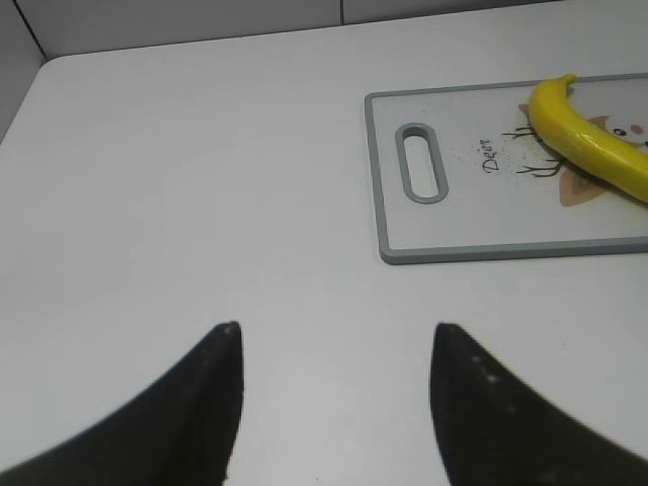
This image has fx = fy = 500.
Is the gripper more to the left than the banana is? Yes.
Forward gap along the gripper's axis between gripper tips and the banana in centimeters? 33.8
